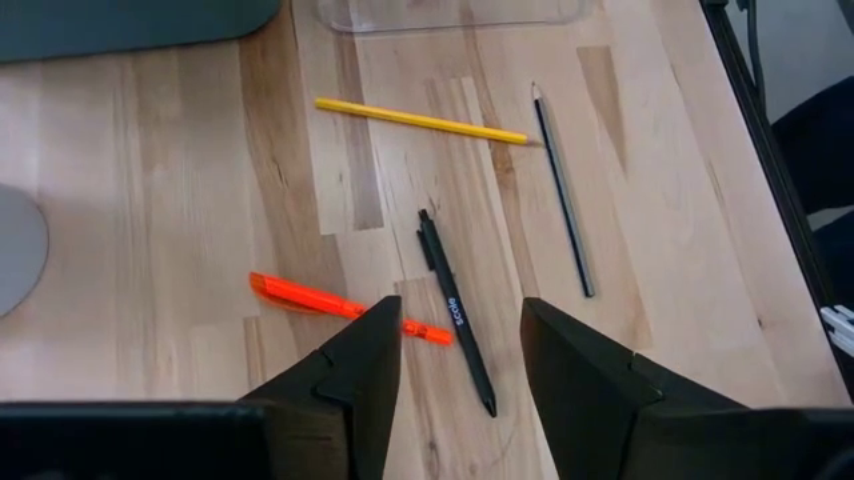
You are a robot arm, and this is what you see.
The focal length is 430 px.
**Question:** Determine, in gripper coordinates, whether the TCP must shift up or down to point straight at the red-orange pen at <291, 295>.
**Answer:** Down

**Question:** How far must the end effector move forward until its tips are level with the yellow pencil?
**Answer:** 23.8 cm

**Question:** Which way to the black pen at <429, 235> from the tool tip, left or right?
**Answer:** Left

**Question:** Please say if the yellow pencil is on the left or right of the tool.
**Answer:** Left

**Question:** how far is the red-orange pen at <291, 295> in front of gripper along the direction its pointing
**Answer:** 15.6 cm

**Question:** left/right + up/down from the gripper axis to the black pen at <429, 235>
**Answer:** Left: 1.1 cm, then down: 4.2 cm

